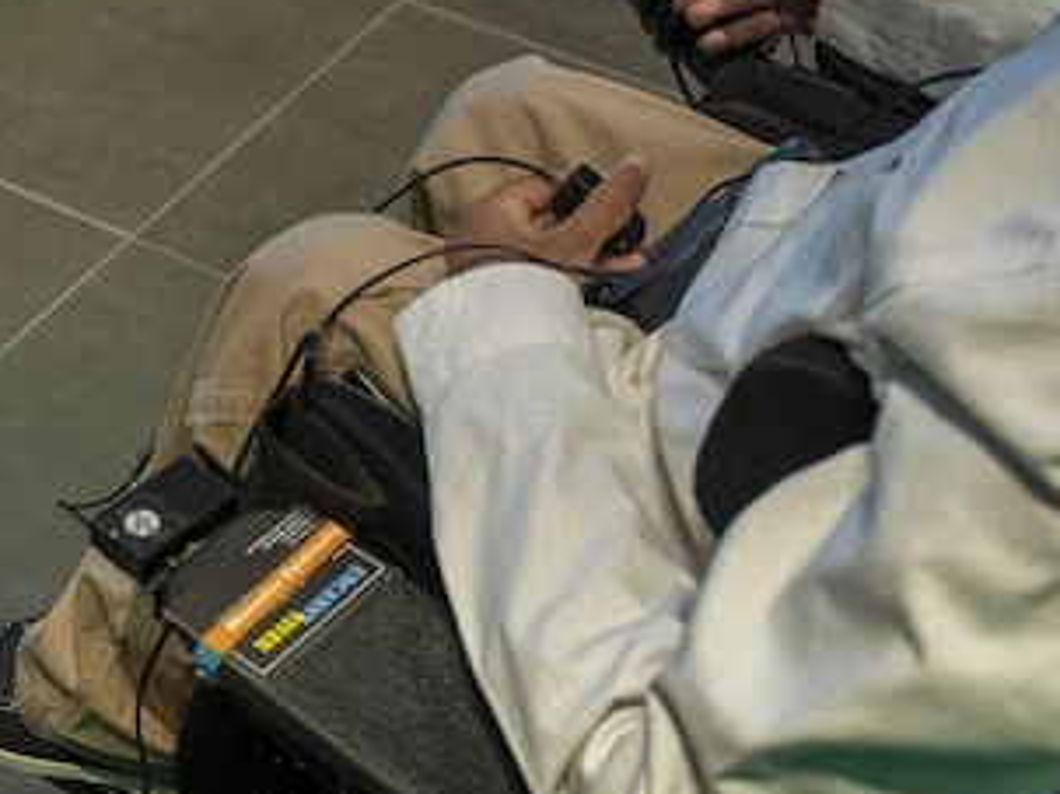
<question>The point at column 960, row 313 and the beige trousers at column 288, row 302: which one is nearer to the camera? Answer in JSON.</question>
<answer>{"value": "point at column 960, row 313"}</answer>
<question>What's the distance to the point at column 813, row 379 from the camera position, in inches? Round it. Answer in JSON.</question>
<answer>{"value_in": 43}</answer>
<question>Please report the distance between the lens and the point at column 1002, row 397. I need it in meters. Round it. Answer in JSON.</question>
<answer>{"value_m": 1.01}</answer>
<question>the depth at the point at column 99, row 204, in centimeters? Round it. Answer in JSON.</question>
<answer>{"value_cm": 234}</answer>
